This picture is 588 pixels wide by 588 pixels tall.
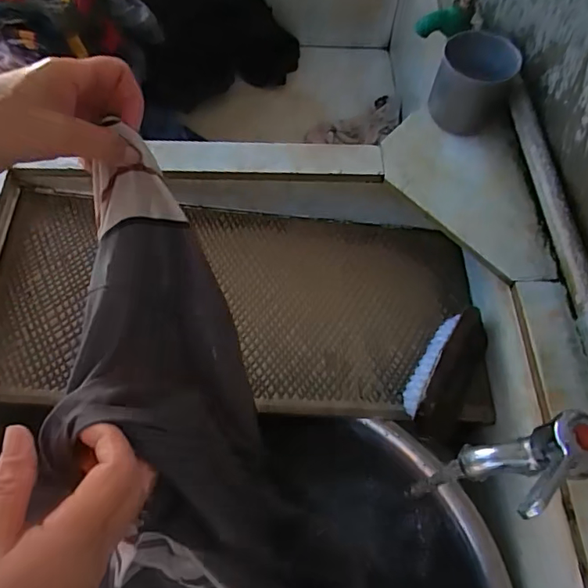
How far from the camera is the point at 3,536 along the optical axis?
241 millimetres

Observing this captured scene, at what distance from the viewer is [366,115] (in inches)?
30.90

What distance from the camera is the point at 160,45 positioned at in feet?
2.00

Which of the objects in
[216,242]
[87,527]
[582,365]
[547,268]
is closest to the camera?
[87,527]

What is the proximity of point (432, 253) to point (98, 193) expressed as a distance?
339 mm

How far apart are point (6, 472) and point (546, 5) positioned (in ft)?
1.78

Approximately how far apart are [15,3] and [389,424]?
522mm

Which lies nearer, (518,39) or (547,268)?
(547,268)

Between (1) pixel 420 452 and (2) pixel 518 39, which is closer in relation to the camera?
(1) pixel 420 452

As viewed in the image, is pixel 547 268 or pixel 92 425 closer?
pixel 92 425

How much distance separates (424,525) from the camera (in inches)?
17.19

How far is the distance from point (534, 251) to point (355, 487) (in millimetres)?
257

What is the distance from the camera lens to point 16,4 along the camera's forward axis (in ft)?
1.58

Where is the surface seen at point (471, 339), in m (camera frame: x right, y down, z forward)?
(0.164, 0.042, 0.476)

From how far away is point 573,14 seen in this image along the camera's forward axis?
40.4 centimetres

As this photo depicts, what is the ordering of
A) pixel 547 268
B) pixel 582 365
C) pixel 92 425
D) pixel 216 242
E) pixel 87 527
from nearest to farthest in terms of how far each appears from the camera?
pixel 87 527 → pixel 92 425 → pixel 582 365 → pixel 547 268 → pixel 216 242

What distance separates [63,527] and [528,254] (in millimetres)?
393

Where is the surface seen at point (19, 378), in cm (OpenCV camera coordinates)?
(-22.1, 6.8, 41.4)

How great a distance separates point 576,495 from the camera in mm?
355

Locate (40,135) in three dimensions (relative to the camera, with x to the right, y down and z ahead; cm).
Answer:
(-14.6, -9.1, 29.4)

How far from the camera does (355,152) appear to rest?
49.2cm

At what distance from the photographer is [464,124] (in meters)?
0.50

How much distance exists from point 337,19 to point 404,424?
657mm
